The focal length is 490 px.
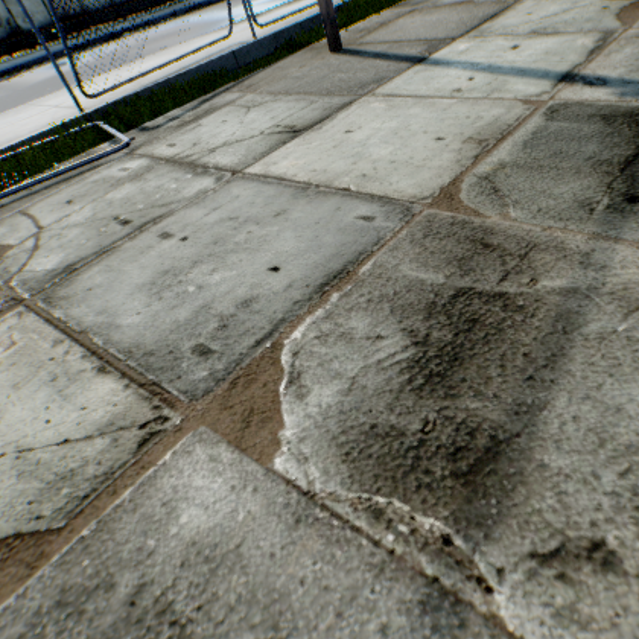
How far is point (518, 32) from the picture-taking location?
230 inches

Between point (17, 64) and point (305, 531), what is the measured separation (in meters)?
19.5

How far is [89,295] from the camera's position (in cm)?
348

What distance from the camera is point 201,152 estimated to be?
5.24 m

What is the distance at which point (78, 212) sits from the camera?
479cm

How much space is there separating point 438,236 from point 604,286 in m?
1.01

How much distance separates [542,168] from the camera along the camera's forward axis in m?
3.17

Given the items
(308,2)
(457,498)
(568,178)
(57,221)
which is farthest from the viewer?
(308,2)

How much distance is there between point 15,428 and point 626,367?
112 inches

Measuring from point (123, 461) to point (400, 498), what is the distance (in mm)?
1241

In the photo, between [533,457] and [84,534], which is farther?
[84,534]

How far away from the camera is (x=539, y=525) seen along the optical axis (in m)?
1.48

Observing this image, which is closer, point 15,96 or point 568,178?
point 568,178

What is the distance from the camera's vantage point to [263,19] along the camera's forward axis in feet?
39.3

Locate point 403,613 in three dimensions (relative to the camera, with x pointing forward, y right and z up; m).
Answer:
(1.42, 0.26, -0.87)

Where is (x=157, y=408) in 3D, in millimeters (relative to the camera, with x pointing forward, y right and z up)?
(2425, -753, -426)

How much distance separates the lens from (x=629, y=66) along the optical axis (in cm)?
414

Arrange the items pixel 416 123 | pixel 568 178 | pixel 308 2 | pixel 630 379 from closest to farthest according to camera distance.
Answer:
1. pixel 630 379
2. pixel 568 178
3. pixel 416 123
4. pixel 308 2

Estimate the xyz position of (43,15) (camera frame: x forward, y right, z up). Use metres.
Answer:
(18.97, -9.82, 10.96)

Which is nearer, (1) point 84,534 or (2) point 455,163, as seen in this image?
(1) point 84,534

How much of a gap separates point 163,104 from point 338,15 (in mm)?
4977

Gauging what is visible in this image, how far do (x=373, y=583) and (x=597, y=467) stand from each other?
84 cm

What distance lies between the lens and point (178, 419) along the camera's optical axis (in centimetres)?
233
